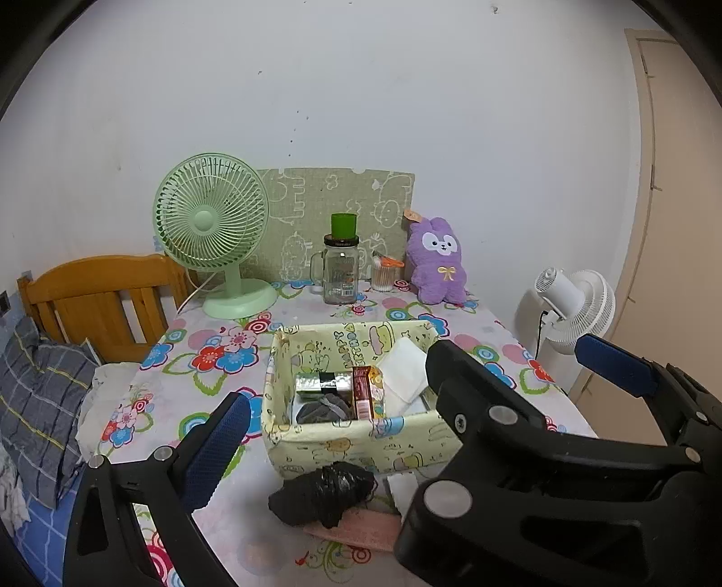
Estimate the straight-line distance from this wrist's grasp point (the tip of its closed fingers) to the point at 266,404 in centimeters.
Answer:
12.6

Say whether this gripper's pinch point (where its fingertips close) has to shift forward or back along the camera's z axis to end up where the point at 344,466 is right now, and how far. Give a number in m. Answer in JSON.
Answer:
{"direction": "forward", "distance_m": 0.090}

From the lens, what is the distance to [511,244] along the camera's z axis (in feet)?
2.451

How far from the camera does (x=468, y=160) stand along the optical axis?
609mm

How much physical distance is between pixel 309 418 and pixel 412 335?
0.544ft

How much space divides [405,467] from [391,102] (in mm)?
706

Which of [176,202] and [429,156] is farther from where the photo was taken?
[429,156]

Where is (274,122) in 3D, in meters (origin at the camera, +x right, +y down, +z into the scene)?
(-0.203, -0.440, 0.496)

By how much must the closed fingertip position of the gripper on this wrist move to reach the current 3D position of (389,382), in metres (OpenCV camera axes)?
(0.030, 0.043, 0.187)

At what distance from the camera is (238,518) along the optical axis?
0.197 meters

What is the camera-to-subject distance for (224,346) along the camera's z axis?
0.438m

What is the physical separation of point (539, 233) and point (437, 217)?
0.386m

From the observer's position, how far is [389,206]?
64.7 centimetres

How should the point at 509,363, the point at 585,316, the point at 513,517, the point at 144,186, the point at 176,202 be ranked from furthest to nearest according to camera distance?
the point at 585,316 > the point at 144,186 > the point at 509,363 > the point at 176,202 > the point at 513,517

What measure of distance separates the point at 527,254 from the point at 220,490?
3.134ft

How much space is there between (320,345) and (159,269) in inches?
21.56

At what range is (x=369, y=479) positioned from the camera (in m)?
0.220

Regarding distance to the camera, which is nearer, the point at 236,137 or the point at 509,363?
the point at 509,363

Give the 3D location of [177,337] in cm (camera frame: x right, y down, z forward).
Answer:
(-35.7, 4.1, 44.6)

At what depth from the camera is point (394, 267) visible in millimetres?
640

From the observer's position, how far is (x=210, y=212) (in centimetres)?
37.2

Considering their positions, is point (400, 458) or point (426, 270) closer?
point (400, 458)

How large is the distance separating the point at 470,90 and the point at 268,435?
2.693 ft

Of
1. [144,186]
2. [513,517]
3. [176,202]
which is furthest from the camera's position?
[144,186]

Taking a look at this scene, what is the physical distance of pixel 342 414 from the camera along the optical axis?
287mm

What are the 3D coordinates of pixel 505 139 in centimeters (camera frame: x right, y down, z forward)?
(39.1, -48.8, 58.2)

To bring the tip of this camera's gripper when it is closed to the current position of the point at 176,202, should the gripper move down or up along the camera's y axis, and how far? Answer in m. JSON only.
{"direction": "up", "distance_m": 0.222}
